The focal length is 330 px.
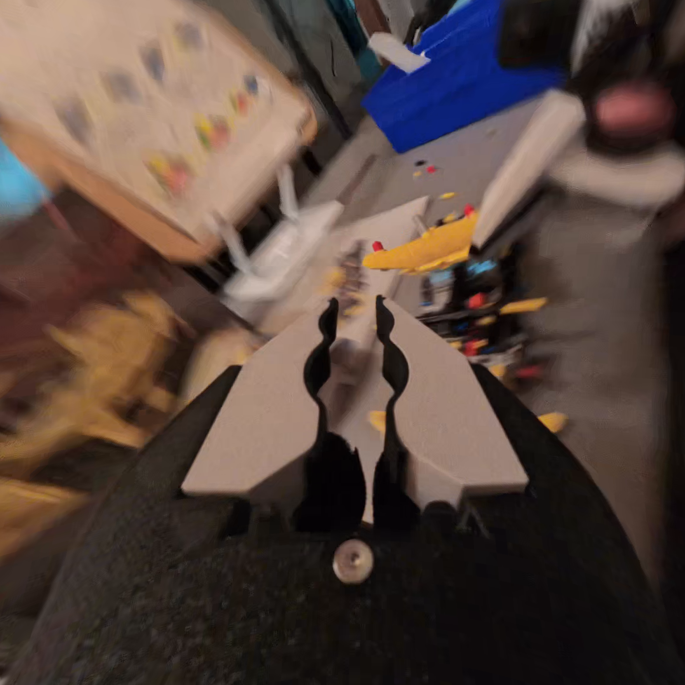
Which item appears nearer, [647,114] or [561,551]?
[561,551]

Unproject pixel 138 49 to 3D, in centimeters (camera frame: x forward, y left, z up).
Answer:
(42.8, 26.0, 37.8)

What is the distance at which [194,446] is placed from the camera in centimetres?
7.4

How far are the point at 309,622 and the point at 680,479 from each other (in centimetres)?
17.6

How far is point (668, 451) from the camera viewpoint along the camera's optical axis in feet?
0.48

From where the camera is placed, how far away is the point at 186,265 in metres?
1.87

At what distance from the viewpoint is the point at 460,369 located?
9.2 centimetres

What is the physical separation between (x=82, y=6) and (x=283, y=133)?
0.874 ft

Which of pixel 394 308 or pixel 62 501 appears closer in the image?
pixel 394 308

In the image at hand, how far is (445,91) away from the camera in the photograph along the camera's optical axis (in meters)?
0.45

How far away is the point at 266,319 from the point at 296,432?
421mm

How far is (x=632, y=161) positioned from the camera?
0.12 metres

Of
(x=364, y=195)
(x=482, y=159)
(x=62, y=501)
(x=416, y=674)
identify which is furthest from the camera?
(x=364, y=195)

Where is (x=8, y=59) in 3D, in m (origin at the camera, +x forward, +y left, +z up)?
(0.375, 0.365, 0.313)

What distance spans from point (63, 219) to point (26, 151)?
0.12 m

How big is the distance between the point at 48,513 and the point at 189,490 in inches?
14.75

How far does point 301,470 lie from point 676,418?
182 millimetres

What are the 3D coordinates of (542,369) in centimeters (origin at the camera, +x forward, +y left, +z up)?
(21.2, -13.2, -1.7)

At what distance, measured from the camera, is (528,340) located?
22.9cm

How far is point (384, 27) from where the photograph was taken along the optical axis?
3433 mm

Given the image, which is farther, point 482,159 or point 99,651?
point 482,159

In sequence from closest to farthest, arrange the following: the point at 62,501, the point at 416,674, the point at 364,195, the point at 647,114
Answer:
the point at 416,674, the point at 647,114, the point at 62,501, the point at 364,195

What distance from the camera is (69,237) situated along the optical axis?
333 mm
